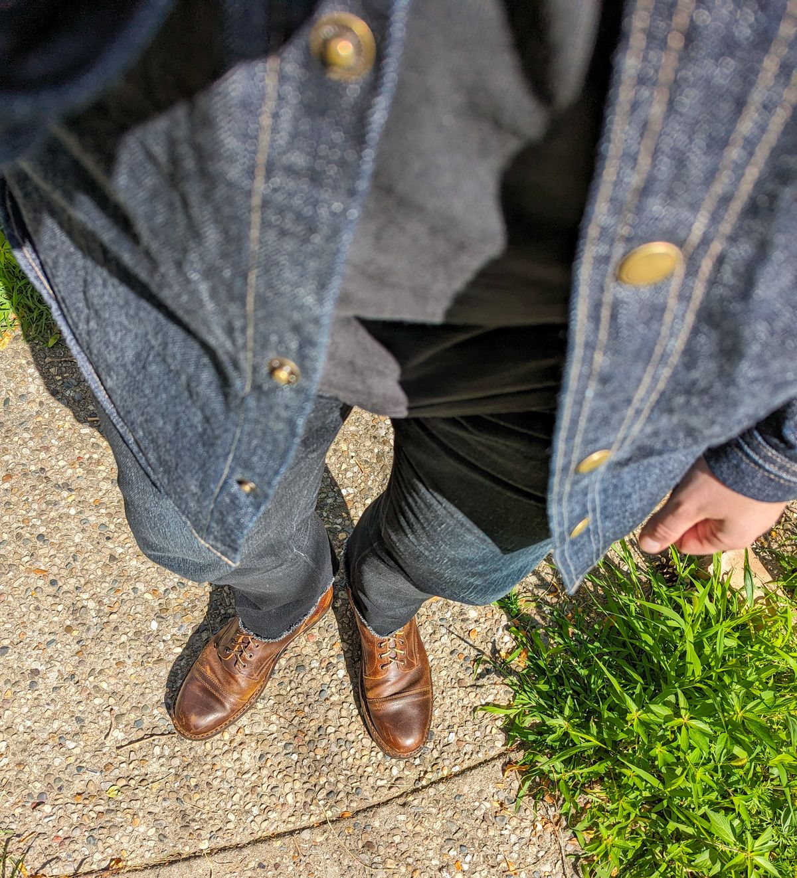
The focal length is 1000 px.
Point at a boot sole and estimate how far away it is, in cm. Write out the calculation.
Position in the image: (252, 697)
Opposite edges: (188, 739), (331, 608)
Span in the image = √((331 - 188)² + (739 - 608)²) = 194 px
True span ≈ 27.6 cm
Distance = focal length × true span / span in the image = 1000 × 27.6 / 194 = 142.3 cm
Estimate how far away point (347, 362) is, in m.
0.885
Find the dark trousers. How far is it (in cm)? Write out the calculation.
Position in the image: (393, 543)
Opposite edges: (144, 550), (544, 501)
Span in the image = √((544 - 144)² + (550 - 501)²) = 403 px
True span ≈ 43.2 cm
Distance = focal length × true span / span in the image = 1000 × 43.2 / 403 = 107.2 cm
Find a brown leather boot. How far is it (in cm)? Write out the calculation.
Position in the image: (396, 687)
Opposite edges: (347, 589), (406, 758)
Span in the image = √((406 - 347)² + (758 - 589)²) = 179 px
True span ≈ 25.3 cm
Distance = focal length × true span / span in the image = 1000 × 25.3 / 179 = 141.3 cm
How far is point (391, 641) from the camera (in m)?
1.404
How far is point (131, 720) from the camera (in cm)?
142.2
